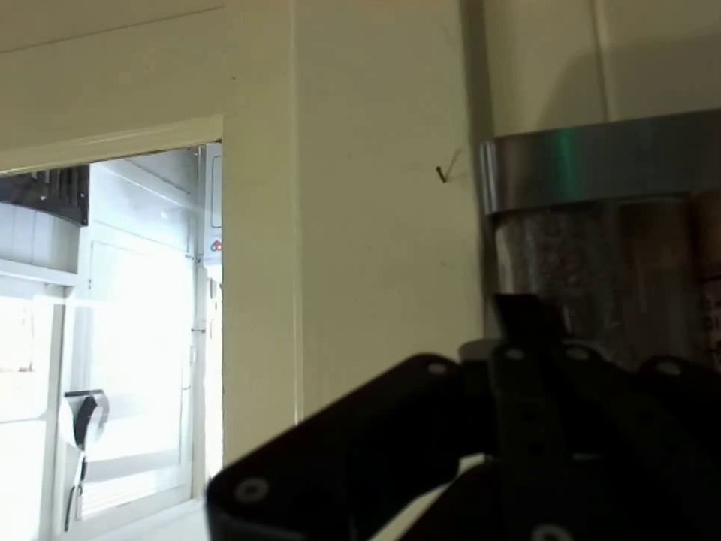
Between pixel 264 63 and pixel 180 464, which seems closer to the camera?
pixel 264 63

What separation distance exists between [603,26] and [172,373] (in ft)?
10.248

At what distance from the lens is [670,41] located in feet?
0.802

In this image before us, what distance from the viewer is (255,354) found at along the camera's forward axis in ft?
1.310

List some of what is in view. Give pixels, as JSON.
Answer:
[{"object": "bright window", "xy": [144, 338]}]

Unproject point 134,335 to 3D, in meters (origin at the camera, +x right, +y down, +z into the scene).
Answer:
(-1.115, 0.323, 2.852)

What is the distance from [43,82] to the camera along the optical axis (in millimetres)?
523

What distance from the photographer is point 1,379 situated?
86.46 inches

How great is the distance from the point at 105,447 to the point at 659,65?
2788 mm

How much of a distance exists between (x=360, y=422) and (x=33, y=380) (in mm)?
2598

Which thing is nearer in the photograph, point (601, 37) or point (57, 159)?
point (601, 37)

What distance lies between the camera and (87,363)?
8.361 feet

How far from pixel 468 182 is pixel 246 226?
0.225 m

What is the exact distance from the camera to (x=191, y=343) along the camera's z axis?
3291mm

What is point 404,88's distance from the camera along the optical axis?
265mm

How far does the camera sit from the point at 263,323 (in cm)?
40.3

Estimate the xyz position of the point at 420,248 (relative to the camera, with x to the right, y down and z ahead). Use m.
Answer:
(0.028, -0.010, 0.248)
